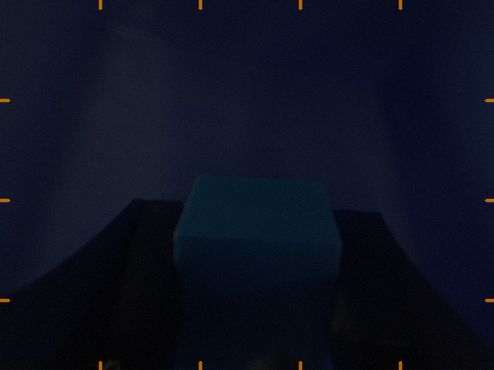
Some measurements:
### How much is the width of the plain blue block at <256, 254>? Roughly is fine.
32 mm

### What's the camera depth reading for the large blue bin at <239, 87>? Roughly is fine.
442 mm

